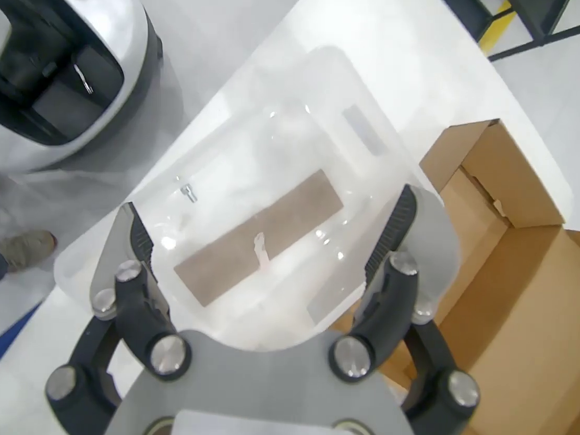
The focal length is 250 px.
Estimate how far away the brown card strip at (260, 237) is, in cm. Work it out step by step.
Physical size: about 21.7 cm
Opposite edges: (188, 287), (333, 188)
Size in pixels = sqrt((333 - 188)^2 + (287 - 188)^2) = 176 px
Distance = focal length * physical size / size in pixels = 250 * 21.7 / 176 = 30.8 cm
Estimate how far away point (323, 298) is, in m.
0.317
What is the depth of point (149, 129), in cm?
91.6
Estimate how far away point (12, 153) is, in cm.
52.6
